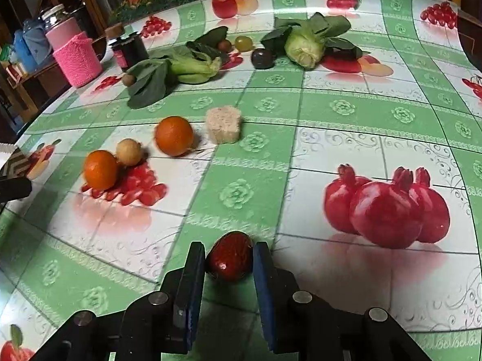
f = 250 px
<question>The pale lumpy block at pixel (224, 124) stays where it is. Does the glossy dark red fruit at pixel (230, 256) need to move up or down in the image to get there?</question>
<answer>up</answer>
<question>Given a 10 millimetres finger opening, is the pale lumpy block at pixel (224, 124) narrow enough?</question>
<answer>No</answer>
